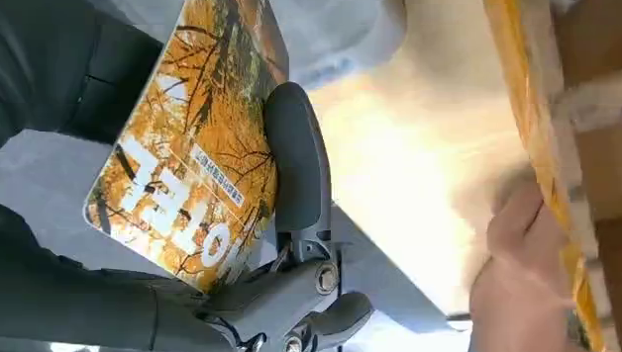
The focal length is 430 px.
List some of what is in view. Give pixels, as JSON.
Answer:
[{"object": "card", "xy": [184, 164]}]

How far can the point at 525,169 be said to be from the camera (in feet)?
0.933

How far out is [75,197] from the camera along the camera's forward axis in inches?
73.53

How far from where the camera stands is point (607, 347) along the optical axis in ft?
0.460

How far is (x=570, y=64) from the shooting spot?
0.102 metres

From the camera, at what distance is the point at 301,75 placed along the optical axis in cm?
17.5

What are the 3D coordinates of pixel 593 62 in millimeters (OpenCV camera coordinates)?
(63, -25, 100)

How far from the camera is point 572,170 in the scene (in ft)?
0.354

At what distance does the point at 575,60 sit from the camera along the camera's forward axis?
0.103 m

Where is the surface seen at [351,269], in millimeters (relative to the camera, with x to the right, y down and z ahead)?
(240, 571, 2599)

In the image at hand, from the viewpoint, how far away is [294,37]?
0.523ft
